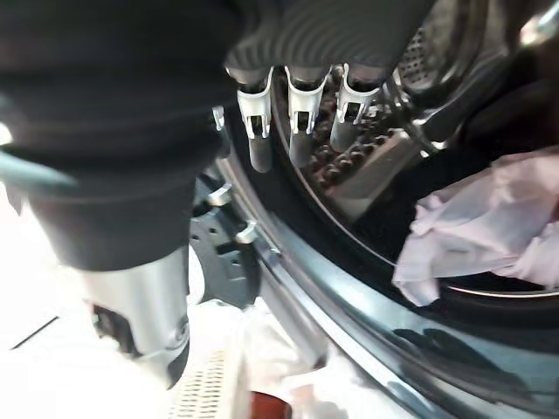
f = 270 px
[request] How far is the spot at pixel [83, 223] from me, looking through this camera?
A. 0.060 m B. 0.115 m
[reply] A. 0.060 m
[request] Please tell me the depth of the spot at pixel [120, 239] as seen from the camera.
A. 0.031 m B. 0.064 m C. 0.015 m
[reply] B. 0.064 m
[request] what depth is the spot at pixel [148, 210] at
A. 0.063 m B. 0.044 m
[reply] A. 0.063 m
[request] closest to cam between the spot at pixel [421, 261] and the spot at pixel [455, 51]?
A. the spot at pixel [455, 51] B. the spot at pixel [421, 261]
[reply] B. the spot at pixel [421, 261]
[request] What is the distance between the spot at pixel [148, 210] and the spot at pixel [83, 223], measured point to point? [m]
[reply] 0.013 m.
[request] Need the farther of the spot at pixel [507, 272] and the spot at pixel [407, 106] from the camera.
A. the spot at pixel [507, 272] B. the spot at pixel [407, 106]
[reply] B. the spot at pixel [407, 106]
